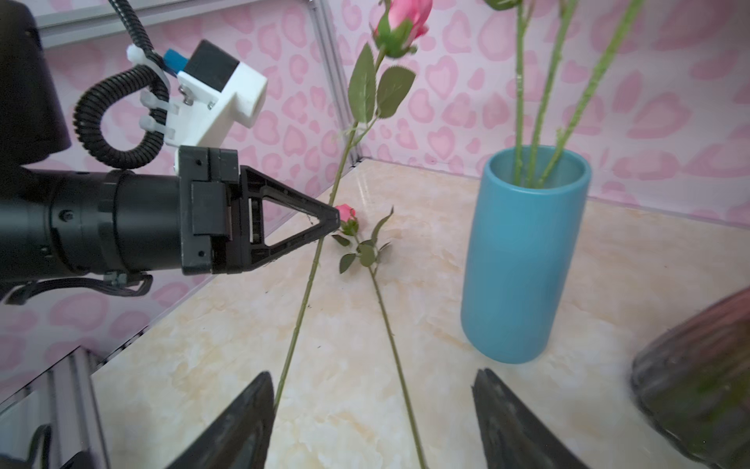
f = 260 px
Q1. How much more forward travel do the fingers need to be level with the pink rose at (x=350, y=213) (millimetres)? Digits only.
A1. 419

Q2. fingertips to the blue vase at (x=527, y=222) under 200 millimeters? Yes or no?
A2. yes

Q3. Exercise: find the lateral displacement from the fingertips to the pink rose at (x=350, y=213). Report lengths in millimetres. Digits only. Use signs: + is right.
A3. -39

